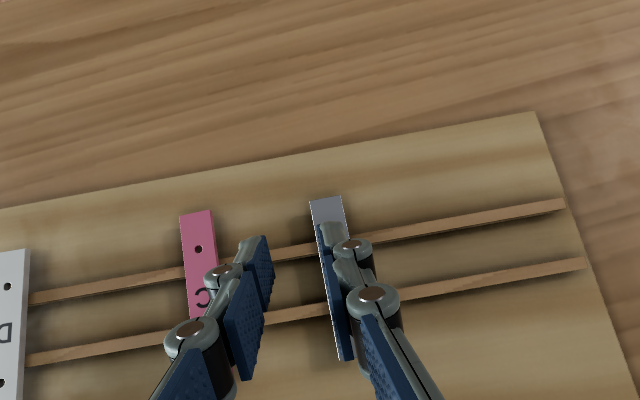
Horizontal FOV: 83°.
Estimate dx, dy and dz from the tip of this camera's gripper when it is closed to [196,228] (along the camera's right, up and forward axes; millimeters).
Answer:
(-73, 12, 83)

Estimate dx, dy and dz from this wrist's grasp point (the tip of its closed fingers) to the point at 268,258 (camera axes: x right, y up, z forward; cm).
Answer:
(-1.4, 0.3, 1.4)

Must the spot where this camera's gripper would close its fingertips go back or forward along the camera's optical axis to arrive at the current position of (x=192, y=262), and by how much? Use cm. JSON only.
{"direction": "forward", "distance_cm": 7.7}

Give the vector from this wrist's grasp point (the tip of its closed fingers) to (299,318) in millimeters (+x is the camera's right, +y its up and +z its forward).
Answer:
(-2, -45, 69)

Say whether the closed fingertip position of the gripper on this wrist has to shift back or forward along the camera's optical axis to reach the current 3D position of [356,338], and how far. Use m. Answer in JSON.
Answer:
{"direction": "back", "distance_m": 0.058}

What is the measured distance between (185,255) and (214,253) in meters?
0.02

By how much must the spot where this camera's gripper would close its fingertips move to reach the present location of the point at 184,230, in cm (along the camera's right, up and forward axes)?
(-8.2, 1.1, 8.3)

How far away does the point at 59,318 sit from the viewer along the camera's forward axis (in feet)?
0.84

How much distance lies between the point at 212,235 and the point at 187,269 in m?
0.03

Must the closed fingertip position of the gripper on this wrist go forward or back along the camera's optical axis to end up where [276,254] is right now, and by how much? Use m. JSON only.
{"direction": "forward", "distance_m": 0.080}

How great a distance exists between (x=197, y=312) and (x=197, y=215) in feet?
0.21

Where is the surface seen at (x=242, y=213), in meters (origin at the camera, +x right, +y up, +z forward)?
(-0.057, -0.010, 0.269)

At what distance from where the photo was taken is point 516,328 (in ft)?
0.78

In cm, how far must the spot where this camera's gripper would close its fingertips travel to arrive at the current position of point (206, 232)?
10.6

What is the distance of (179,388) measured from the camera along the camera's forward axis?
89mm

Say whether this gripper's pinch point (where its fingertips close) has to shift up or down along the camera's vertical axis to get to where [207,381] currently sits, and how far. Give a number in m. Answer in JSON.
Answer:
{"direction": "down", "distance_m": 0.019}

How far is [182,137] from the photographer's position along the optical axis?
0.30m

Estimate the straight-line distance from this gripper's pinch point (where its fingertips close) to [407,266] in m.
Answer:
0.11

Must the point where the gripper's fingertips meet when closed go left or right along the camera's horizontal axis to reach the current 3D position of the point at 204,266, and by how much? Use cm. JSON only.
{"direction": "left", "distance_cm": 6.6}

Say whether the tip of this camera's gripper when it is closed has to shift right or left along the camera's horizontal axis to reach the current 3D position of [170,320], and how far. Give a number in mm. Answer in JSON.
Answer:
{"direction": "left", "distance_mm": 92}
